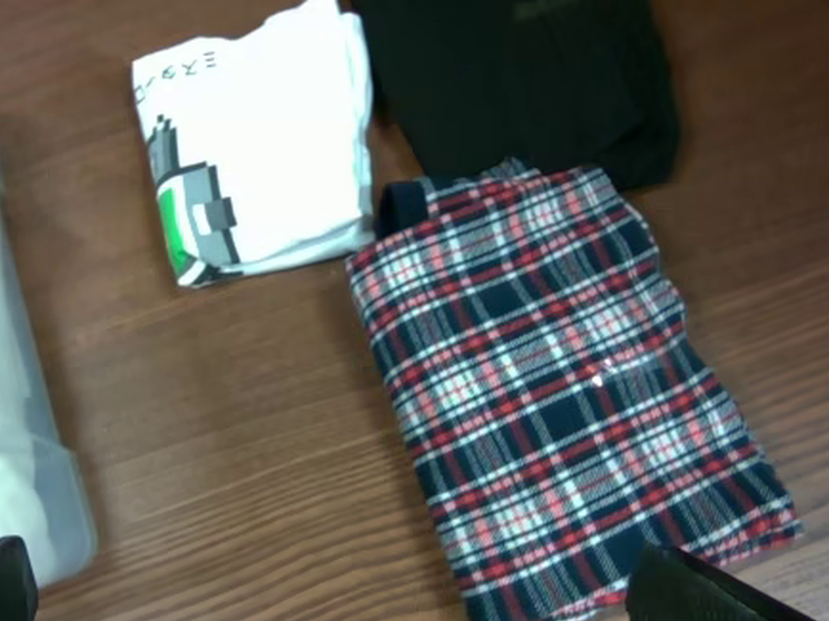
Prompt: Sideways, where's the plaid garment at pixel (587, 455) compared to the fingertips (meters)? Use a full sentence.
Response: The TCP must translate sideways to align with the plaid garment, by 0.12m right.

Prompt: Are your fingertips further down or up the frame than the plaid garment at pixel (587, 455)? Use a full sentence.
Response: In the frame, the fingertips appear further down.

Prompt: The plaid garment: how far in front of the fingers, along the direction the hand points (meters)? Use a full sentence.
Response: Looking down the gripper's axis, the fingertips are behind the plaid garment by 0.20m.

